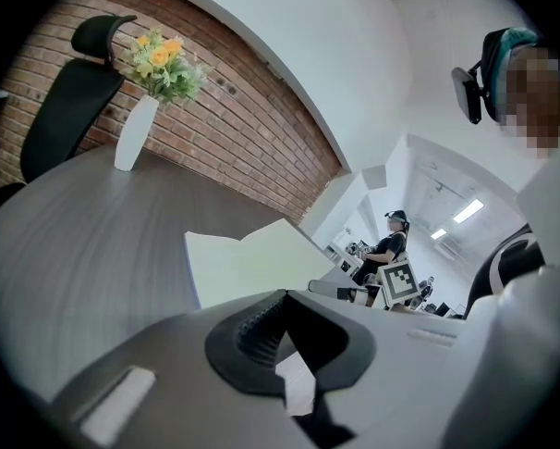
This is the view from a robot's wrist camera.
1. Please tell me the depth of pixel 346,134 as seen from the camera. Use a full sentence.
From where the picture was taken, pixel 346,134 is about 81.3 centimeters away.
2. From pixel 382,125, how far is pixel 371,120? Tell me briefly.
The distance separating pixel 382,125 and pixel 371,120 is roughly 20.8 centimeters.
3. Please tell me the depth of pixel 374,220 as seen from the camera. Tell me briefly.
Pixel 374,220 lies at roughly 221.0 centimeters from the camera.
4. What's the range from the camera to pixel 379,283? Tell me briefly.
The camera depth at pixel 379,283 is 18.7 centimeters.
